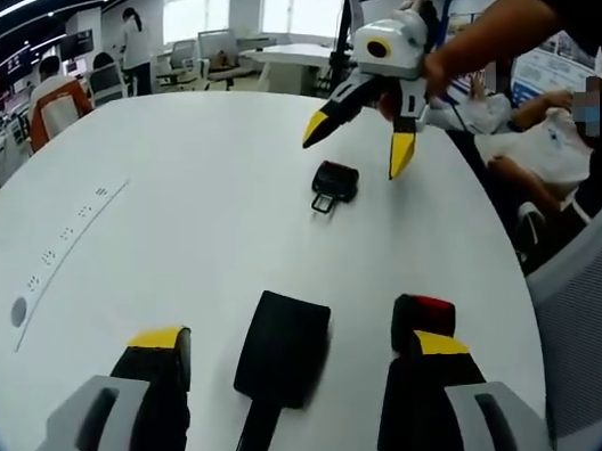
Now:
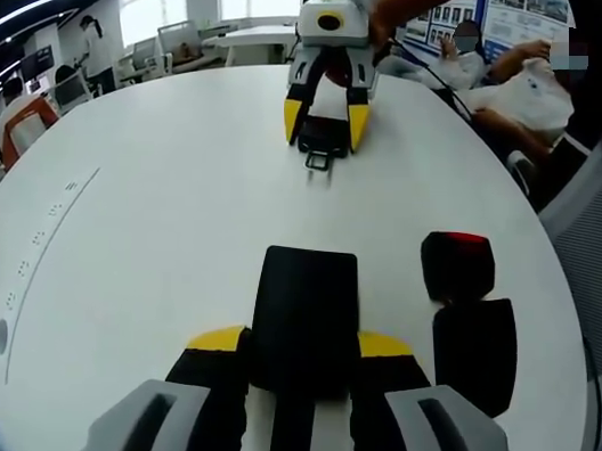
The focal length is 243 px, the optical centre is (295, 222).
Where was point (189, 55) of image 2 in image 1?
[226, 64]
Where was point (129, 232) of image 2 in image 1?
[148, 246]
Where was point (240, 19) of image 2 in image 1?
[279, 34]
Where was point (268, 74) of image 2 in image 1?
[296, 104]
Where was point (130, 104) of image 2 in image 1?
[164, 111]
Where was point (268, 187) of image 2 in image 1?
[274, 228]
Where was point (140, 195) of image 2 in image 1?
[162, 213]
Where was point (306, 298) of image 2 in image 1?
[281, 335]
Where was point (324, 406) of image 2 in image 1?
[283, 418]
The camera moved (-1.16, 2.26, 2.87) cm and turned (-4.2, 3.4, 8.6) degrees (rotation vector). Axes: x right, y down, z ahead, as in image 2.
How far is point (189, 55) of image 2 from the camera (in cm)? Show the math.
Same point in image 1: (226, 64)
Lens distortion: too large to triangulate
Estimated depth ≈ 163.8 cm
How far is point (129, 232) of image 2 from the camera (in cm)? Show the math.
Same point in image 1: (148, 246)
Lens distortion: too large to triangulate
Estimated depth ≈ 17.2 cm
